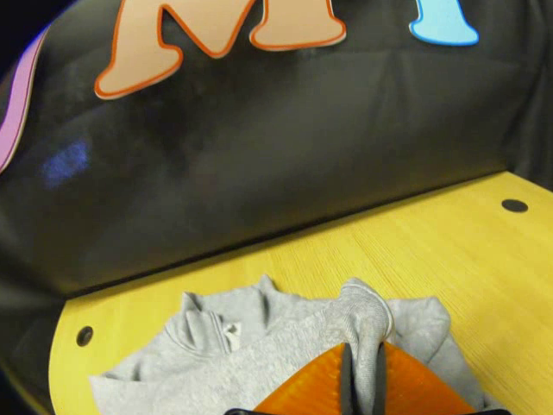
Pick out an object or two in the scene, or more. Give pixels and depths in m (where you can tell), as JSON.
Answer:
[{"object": "grey garment", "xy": [205, 372], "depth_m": 0.236}, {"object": "sleeve", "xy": [361, 315]}]

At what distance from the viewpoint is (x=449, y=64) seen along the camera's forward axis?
0.351m

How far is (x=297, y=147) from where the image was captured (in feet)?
1.280

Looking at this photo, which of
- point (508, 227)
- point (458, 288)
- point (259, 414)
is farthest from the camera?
point (508, 227)

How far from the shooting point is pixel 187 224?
41.1 cm

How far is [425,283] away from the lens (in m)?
0.299

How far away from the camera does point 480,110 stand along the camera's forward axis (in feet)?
1.320

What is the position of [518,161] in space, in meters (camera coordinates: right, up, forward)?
(0.576, 0.150, 0.479)

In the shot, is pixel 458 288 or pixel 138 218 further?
pixel 138 218

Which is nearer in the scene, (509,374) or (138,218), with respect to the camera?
(509,374)

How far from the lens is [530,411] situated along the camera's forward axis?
97 millimetres

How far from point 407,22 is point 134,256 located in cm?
60.4

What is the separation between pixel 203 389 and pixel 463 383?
0.804ft

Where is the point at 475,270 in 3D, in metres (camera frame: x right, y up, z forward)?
(0.260, -0.095, 0.287)

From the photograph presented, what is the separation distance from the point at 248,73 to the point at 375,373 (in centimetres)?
37.9

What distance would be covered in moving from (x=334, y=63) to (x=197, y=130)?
0.211 meters

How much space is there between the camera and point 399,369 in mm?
89

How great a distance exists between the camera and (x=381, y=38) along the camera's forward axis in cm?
32.1
